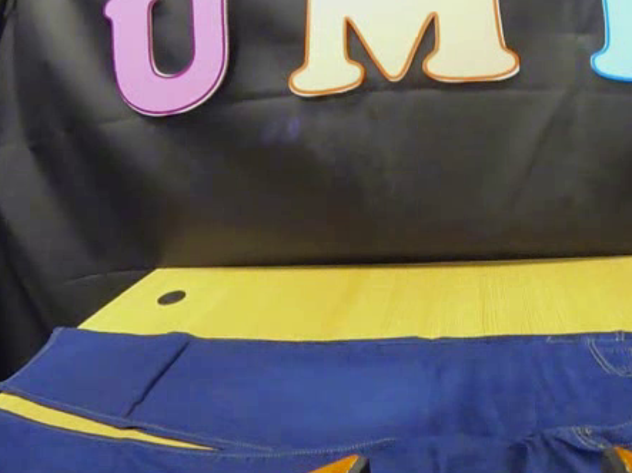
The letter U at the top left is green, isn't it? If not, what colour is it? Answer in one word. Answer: Purple
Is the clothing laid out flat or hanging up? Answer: Laid out flat
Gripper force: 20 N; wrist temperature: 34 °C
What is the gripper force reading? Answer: 20 N
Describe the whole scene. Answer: A pair of dark blue jeans lies across a light wooden table. Behind the table hangs a black cloth with large colourful letters on it. Small orange and dark tips, probably parts of the gripper, show at the bottom edge.
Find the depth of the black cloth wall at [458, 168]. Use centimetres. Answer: 79.9
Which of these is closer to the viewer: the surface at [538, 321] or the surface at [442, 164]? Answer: surface at [538, 321]
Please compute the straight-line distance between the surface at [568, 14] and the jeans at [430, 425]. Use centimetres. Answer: 83.6
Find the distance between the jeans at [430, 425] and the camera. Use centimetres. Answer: 39.5
